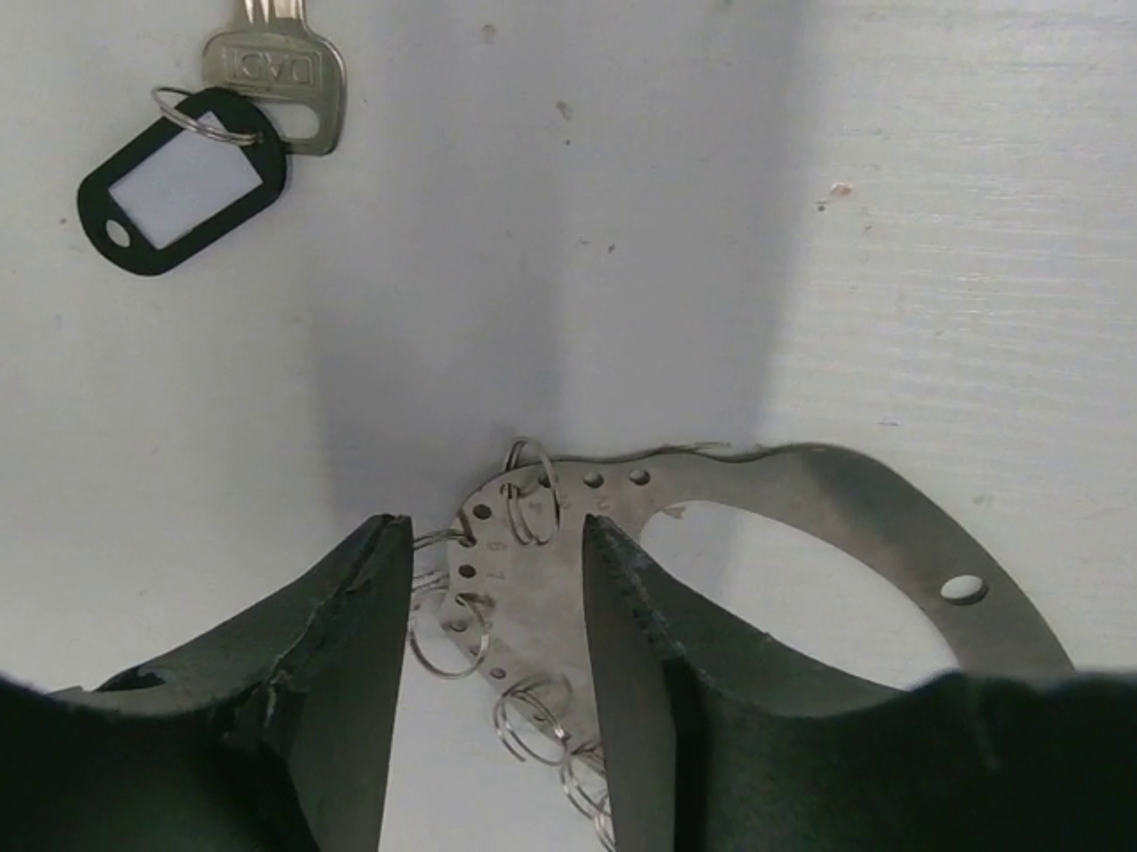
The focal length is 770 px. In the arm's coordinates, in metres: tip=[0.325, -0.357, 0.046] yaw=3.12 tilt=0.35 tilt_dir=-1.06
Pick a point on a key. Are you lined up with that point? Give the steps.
Key: pixel (269, 61)
Where the gripper would land: (513, 468)
Offset right in the picture ≈ -0.041 m
Offset up in the picture ≈ 0.079 m
Picture right, in the arm's axes = (cos(yaw), sin(yaw)) = (cos(3.12), sin(3.12)) = (-1.000, 0.022)
Picture up, in the arm's axes = (-sin(yaw), cos(yaw)) = (-0.022, -1.000)
Move = offset right · picture right + offset up · picture up = -0.041 · (-1.000, 0.022) + 0.079 · (-0.022, -1.000) = (0.039, -0.080) m
Target = tip + move = (0.325, -0.357) + (0.039, -0.080) = (0.364, -0.437) m
Distance to move = √(0.039² + (-0.080)²) = 0.089 m
Lined up (within 0.02 m)? 0.089 ≥ 0.02, so no
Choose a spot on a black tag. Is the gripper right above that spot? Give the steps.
Black tag: pixel (180, 185)
Where the gripper would land: (513, 468)
Offset right in the picture ≈ -0.062 m
Offset up in the picture ≈ 0.059 m
Picture right, in the arm's axes = (cos(yaw), sin(yaw)) = (cos(3.12), sin(3.12)) = (-1.000, 0.022)
Picture up, in the arm's axes = (-sin(yaw), cos(yaw)) = (-0.022, -1.000)
Move = offset right · picture right + offset up · picture up = -0.062 · (-1.000, 0.022) + 0.059 · (-0.022, -1.000) = (0.061, -0.060) m
Target = tip + move = (0.325, -0.357) + (0.061, -0.060) = (0.386, -0.417) m
Distance to move = √(0.061² + (-0.060)²) = 0.086 m
Lined up (within 0.02 m)? 0.086 ≥ 0.02, so no
